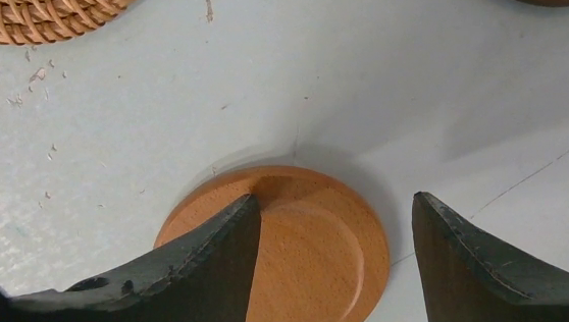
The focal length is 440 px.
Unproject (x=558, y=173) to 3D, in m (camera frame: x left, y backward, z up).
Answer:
(-0.108, -0.162, -0.005)

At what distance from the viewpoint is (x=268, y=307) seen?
17.4 centimetres

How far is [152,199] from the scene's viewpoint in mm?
159

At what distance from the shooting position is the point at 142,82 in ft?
0.464

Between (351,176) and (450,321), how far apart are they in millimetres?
71

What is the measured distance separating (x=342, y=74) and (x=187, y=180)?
0.065 meters

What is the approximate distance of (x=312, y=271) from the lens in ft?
0.547

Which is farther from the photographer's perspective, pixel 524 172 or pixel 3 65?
pixel 524 172

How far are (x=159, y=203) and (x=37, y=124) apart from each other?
0.147 feet

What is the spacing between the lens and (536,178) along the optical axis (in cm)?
16.2

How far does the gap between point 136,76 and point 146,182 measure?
1.46 inches

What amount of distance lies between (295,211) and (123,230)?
62mm

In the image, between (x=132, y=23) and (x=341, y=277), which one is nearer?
(x=132, y=23)

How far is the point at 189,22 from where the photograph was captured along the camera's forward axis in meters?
0.134

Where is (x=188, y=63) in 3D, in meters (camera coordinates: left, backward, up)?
(0.029, -0.139, 0.030)

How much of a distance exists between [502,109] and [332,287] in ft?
0.302

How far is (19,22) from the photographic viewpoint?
12.7 centimetres

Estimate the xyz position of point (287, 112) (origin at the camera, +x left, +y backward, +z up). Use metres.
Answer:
(-0.001, -0.147, 0.016)

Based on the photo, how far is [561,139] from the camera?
155 mm

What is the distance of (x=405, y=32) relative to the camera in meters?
0.136

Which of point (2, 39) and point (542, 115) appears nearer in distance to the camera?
point (2, 39)
